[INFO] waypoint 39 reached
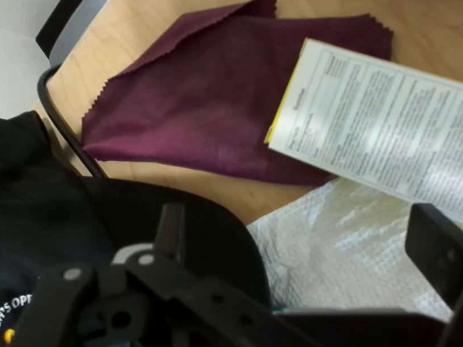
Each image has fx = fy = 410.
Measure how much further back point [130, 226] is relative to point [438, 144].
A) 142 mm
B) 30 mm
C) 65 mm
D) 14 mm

C

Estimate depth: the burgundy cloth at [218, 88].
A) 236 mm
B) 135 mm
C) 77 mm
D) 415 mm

A

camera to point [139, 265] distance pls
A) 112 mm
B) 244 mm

A

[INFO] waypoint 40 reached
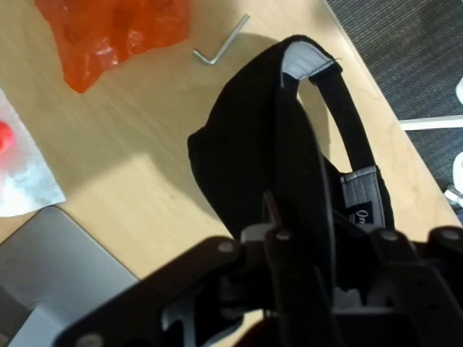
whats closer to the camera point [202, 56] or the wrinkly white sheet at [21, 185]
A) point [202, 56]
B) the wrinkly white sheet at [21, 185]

A

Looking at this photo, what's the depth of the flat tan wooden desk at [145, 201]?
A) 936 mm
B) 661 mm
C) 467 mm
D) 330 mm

C

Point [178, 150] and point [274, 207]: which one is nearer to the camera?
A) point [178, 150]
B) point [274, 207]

B

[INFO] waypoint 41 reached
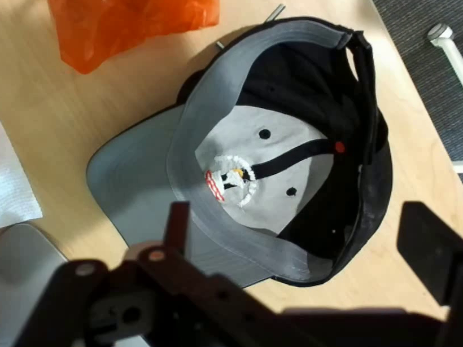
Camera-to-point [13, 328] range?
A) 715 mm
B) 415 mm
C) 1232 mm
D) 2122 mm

B

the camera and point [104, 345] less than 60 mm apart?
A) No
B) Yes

A

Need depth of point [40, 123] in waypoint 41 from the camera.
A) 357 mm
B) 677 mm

A

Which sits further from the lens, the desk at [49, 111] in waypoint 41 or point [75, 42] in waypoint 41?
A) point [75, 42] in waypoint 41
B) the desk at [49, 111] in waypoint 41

B

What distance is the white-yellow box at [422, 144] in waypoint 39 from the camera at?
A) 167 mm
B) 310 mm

A

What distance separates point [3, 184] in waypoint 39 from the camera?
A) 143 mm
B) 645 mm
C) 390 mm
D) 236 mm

D

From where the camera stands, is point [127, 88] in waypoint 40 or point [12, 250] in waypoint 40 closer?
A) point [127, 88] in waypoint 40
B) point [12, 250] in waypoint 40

A

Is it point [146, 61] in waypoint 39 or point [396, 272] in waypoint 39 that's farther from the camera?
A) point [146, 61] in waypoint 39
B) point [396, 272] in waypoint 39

A

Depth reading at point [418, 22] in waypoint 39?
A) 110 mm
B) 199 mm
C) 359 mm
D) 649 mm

B

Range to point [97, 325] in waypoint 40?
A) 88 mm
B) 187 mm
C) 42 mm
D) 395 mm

A

